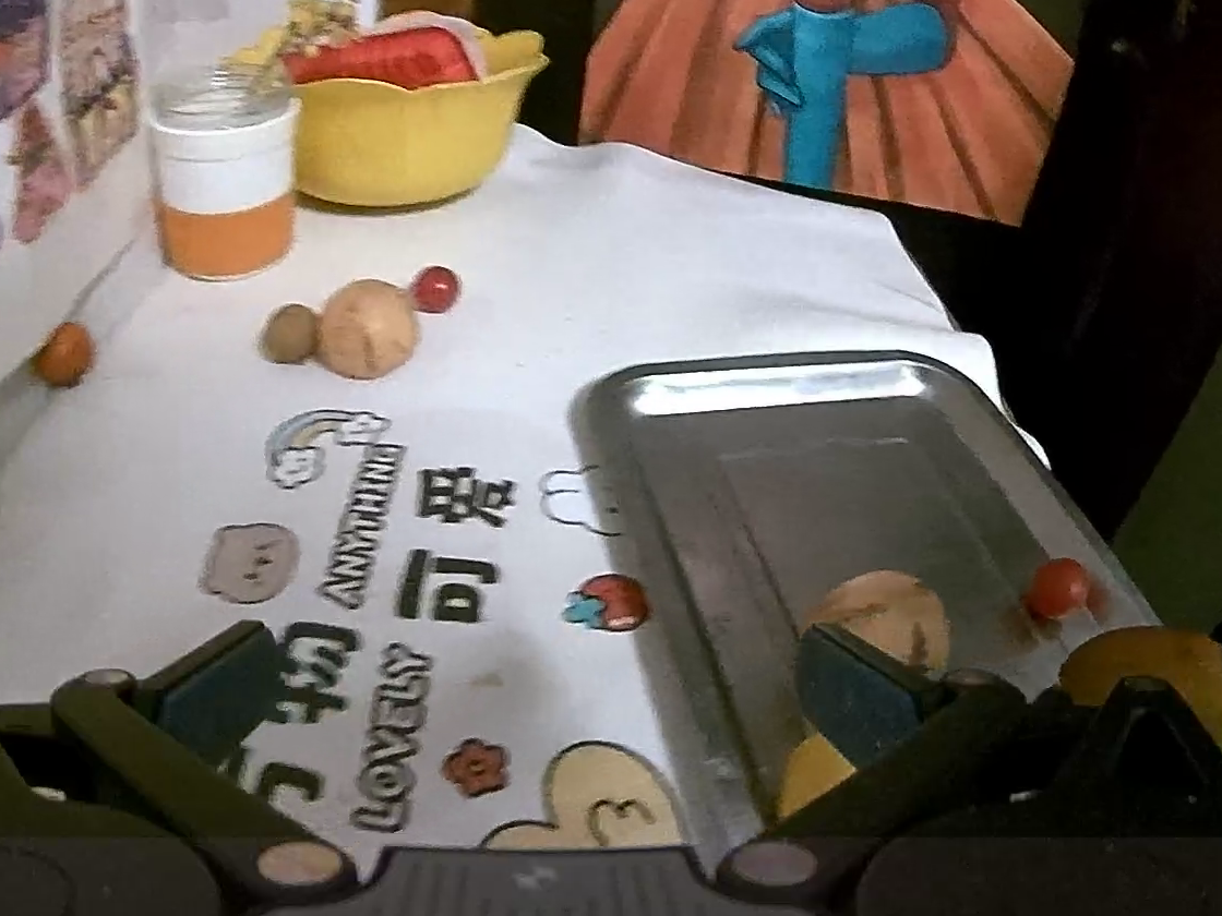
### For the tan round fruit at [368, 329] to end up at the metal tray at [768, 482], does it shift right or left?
Right.

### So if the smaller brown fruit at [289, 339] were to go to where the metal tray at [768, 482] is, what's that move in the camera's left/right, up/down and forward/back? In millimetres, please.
209 millimetres to the right, then 63 millimetres down, then 31 millimetres back.

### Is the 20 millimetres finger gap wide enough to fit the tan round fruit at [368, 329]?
No.

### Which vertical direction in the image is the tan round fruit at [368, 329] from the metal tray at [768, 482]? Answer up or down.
Up.

